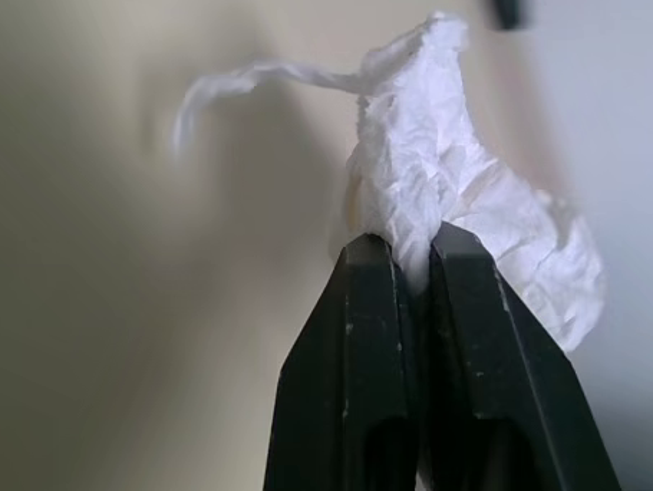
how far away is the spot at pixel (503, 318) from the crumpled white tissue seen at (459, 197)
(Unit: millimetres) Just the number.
52
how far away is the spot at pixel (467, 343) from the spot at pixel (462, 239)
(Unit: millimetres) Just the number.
20
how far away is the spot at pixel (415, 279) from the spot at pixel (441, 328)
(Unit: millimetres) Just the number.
11
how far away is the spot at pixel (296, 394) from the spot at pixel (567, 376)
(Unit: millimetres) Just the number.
30
